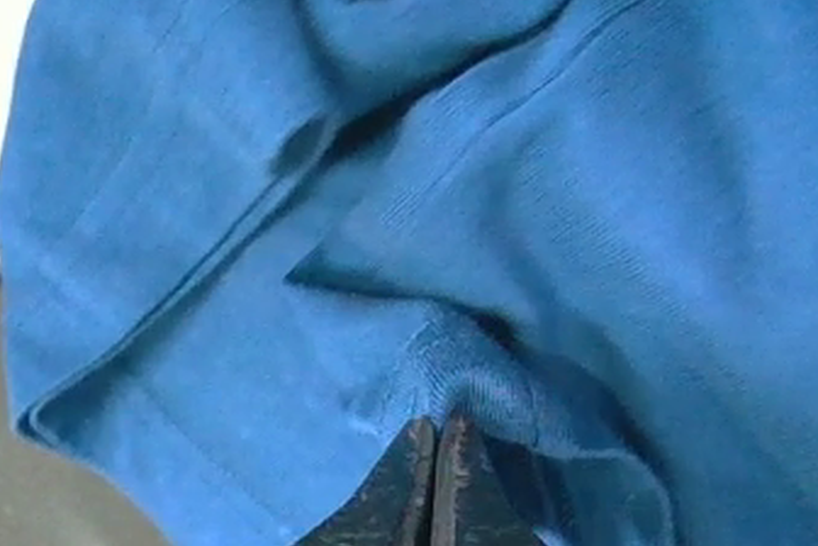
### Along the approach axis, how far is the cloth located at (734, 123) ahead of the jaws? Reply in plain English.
The approach-axis offset between the TCP and the cloth located at (734, 123) is 2.3 centimeters.

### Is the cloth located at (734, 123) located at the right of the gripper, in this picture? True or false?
true

